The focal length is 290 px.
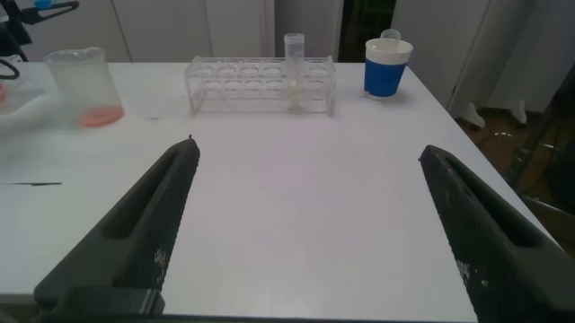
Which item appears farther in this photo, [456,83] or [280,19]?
[456,83]

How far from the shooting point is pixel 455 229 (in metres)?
0.097

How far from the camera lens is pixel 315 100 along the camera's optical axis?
50.5 centimetres

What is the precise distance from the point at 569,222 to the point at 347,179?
1337 mm

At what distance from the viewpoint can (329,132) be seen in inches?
17.67

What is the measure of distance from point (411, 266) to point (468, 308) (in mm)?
53

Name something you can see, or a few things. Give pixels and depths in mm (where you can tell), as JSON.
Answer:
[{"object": "cup", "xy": [387, 66], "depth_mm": 486}, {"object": "rack", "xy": [260, 85], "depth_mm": 503}, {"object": "beaker", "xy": [83, 85]}]

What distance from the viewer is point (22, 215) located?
1.067ft

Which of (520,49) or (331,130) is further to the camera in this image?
(520,49)

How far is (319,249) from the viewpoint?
289mm

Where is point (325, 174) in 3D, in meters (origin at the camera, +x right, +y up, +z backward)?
(0.052, -0.012, -0.373)

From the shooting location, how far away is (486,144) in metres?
1.576

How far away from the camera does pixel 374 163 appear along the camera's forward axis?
39.0cm

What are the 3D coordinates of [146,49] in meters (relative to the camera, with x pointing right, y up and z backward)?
(-0.657, 0.547, -1.376)

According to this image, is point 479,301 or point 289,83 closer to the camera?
point 479,301

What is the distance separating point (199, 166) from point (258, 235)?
140 mm

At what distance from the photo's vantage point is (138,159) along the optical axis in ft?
1.316

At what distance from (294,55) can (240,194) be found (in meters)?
0.248
